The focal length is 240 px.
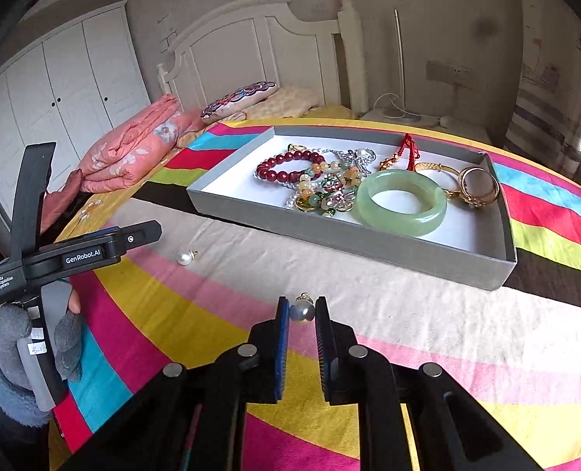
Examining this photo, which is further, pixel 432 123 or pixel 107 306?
pixel 432 123

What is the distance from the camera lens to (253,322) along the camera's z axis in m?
0.15

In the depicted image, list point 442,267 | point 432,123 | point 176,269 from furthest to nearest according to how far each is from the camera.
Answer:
1. point 432,123
2. point 176,269
3. point 442,267

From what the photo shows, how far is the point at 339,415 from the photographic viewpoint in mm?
96

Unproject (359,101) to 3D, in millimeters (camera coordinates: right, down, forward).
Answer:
(295, -598, 909)

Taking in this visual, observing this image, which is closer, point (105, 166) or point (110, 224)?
point (110, 224)

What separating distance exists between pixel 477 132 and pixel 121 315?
1075mm

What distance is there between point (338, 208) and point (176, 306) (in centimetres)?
14.9

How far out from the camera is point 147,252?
0.746ft

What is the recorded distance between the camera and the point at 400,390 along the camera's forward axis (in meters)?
0.06

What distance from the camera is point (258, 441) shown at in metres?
0.09

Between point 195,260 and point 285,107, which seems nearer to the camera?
point 195,260

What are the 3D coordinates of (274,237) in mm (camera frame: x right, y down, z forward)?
(-14, 2, 202)

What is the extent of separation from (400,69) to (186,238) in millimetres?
954

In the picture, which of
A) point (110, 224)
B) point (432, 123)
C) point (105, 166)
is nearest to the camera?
point (110, 224)

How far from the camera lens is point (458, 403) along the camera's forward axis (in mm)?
44

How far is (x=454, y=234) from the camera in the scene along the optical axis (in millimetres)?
162

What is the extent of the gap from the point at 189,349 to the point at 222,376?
97 millimetres

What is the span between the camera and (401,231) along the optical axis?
0.16 meters

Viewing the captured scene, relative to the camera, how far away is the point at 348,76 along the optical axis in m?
0.85

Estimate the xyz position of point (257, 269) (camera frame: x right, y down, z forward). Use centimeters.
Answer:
(-2.5, 2.6, 18.0)

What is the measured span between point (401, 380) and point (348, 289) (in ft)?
0.30

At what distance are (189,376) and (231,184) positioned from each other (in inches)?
9.35
